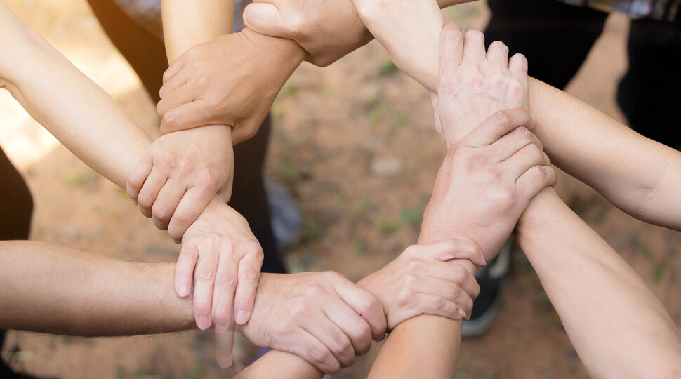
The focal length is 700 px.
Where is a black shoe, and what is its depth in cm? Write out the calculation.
Position in the image: (488, 293)
Edge pixels: (472, 336), (511, 237)
Apparent size = sqrt((511 - 472)^2 + (336 - 237)^2) = 106 px
Real size ≈ 19.0 cm
Distance = focal length * real size / apparent size = 700 * 19.0 / 106 = 125.5 cm
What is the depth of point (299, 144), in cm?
151.3
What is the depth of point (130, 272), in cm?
76.8
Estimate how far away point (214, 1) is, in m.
0.939
